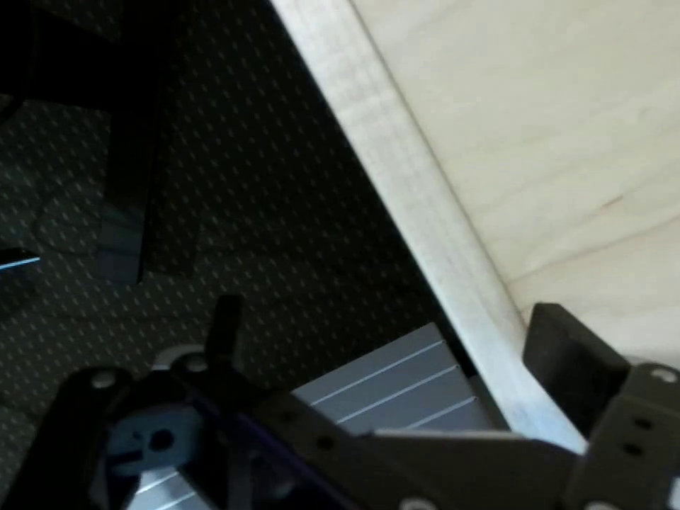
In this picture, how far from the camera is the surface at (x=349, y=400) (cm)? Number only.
62.5
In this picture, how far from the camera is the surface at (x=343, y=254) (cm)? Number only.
86.3
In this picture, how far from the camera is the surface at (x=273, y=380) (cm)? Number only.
91.7
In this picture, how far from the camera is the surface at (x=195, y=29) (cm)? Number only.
79.3
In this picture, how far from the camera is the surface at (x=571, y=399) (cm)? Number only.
14.3
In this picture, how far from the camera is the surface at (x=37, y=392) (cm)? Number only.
95.0
